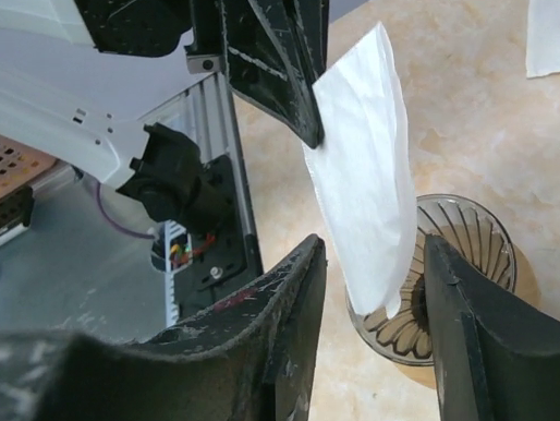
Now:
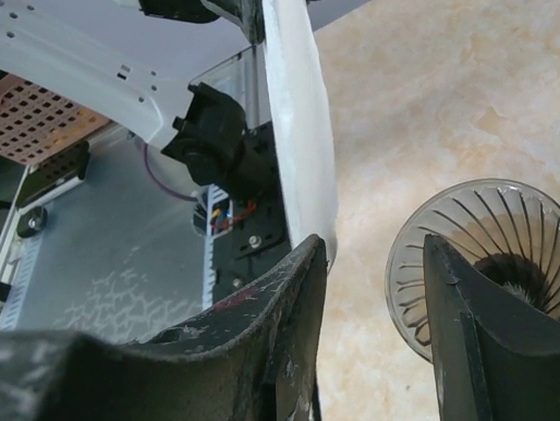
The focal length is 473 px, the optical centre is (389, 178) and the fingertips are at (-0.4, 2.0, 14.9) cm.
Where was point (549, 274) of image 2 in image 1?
[488, 273]
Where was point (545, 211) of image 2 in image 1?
[479, 218]
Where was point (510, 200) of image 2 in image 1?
[450, 212]
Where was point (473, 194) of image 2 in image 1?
[418, 209]
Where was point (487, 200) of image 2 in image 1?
[431, 213]
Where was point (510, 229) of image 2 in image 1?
[453, 238]
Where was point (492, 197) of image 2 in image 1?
[435, 211]
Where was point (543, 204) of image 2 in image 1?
[477, 213]
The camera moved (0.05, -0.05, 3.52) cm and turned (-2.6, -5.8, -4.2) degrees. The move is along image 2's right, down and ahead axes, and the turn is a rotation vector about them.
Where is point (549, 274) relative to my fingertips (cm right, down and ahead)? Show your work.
In image 1: (488, 273)
Lens distortion: small, but the point shifts too little to triangulate reliably
Depth by eye ≈ 27.4 cm
Right of the camera = (x - centre x) · depth / focal length = (549 - 389) · 27.4 / 473 = 9.3 cm
Down from the camera = (y - centre y) · depth / focal length = (274 - 178) · 27.4 / 473 = 5.6 cm
Offset = (right, down, depth) - fingertips = (9.3, 5.6, 27.4) - (-0.4, 2.0, 14.9) = (9.7, 3.6, 12.5) cm
Between the fingers? no
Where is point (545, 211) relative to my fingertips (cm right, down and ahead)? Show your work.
In image 1: (479, 218)
Lens distortion: small
Without the rotation = (479, 218) rotated by (2.6, 5.8, 4.2) degrees = (527, 206)
Parallax in x = 527 - 545 = -18 px
Pixels from centre = 527 - 389 = 138 px
Depth = (focal length · move right - pixels from centre · move ahead) / parallax = (473 · 0.05 - 138 · 3.52) / (-18) = (23.65 - 485.76) / (-18) = -462.11 / (-18) = 25.7 cm
Right of the camera = (x - centre x) · depth / focal length = (545 - 389) · 25.7 / 473 = 8.5 cm
Down from the camera = (y - centre y) · depth / focal length = (211 - 178) · 25.7 / 473 = 1.8 cm
Offset = (right, down, depth) - fingertips = (8.5, 1.8, 25.7) - (-0.4, 2.0, 14.9) = (8.9, -0.2, 10.8) cm
Between the fingers? no
